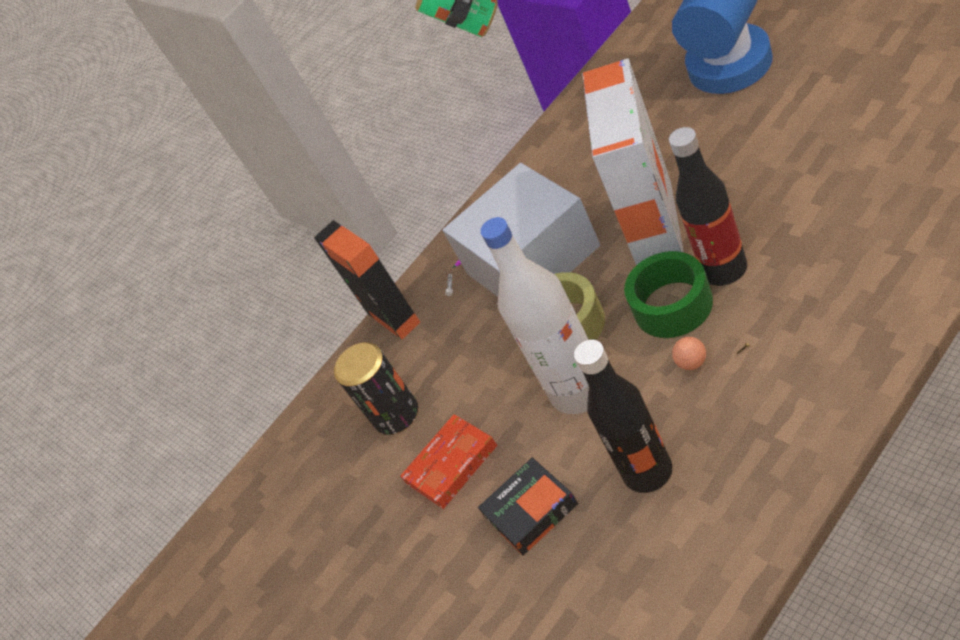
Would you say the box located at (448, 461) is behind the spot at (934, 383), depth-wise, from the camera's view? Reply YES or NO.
NO
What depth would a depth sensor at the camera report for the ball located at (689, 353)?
1.32 m
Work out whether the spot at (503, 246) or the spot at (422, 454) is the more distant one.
the spot at (422, 454)
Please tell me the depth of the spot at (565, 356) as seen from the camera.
1.29 m
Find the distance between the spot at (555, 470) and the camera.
1.33 m
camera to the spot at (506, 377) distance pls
1.45 m
